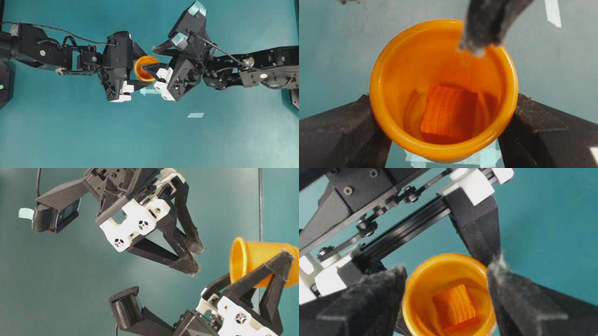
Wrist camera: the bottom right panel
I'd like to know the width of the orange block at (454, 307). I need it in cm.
Approx. 1.8 centimeters
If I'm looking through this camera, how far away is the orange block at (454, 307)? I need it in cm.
Approx. 18.3 centimeters
